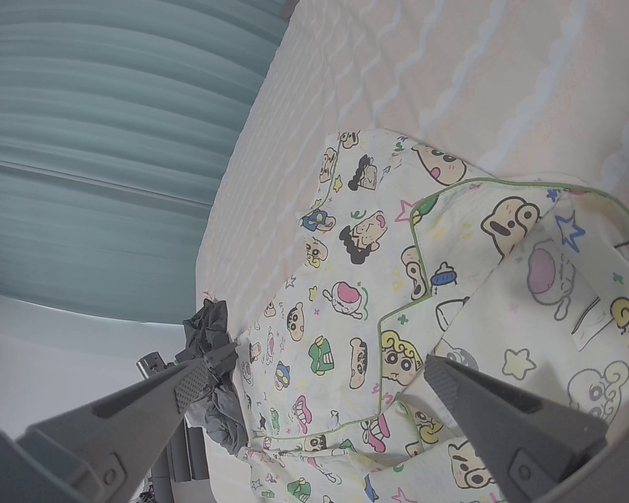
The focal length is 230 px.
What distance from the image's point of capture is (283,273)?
394mm

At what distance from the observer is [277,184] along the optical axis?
49.1 cm

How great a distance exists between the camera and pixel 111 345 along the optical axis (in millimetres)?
1802

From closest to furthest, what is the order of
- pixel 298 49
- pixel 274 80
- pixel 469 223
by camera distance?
pixel 469 223
pixel 298 49
pixel 274 80

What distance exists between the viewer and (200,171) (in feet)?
4.686

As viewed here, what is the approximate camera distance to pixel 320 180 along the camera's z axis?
0.338m

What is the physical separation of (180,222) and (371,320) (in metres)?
1.771

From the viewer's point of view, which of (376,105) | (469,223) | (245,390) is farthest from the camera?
(245,390)

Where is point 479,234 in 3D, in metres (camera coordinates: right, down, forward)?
(0.113, -0.011, 0.139)

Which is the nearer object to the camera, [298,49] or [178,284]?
[298,49]

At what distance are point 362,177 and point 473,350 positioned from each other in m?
0.207

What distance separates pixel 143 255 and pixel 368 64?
2.067 meters

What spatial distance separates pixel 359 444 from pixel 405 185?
25.2 centimetres

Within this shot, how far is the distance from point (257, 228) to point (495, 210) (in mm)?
502

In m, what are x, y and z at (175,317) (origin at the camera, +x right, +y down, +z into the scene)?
(-1.521, 0.736, 2.268)

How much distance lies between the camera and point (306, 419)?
0.263 m

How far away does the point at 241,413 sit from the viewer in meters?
0.475

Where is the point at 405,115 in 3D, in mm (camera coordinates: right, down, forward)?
(98, -144, 216)

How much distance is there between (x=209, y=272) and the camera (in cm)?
102.7

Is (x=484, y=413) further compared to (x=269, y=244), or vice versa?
(x=269, y=244)

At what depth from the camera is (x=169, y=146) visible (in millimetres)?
1237

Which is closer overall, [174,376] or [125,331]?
[174,376]

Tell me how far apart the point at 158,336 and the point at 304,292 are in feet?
8.632
